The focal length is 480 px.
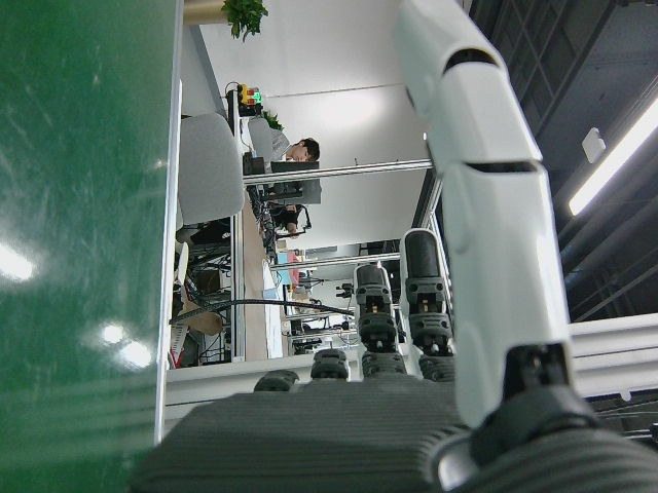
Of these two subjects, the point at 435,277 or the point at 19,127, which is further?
the point at 435,277

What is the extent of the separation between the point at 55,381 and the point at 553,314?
16.1cm

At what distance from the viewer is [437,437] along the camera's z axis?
77 millimetres

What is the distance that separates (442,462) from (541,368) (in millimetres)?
21

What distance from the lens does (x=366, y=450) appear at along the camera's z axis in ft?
0.248

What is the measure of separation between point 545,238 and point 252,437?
0.188ft

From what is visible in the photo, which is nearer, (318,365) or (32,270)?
(32,270)

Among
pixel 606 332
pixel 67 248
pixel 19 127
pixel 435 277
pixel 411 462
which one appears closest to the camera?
pixel 411 462

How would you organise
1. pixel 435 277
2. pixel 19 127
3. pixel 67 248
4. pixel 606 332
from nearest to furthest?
pixel 19 127 < pixel 67 248 < pixel 435 277 < pixel 606 332

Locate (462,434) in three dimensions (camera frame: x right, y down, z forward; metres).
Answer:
(0.021, 0.030, 0.077)

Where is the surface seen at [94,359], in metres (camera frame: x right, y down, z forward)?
(-0.098, 0.046, 0.198)

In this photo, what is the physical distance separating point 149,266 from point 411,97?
0.733 feet

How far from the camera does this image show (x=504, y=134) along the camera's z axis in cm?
8.0

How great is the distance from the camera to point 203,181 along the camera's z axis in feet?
5.750

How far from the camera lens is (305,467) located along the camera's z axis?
73 mm

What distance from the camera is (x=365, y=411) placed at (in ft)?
0.280

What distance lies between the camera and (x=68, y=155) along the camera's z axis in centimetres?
19.1

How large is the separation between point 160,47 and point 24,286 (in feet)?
0.895

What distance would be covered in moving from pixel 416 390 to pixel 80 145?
0.182 meters

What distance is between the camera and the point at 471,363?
0.242ft

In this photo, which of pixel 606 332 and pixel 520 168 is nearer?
pixel 520 168

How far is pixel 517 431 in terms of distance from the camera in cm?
6.5

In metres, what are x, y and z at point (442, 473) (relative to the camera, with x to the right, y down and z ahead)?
(0.017, 0.033, 0.070)
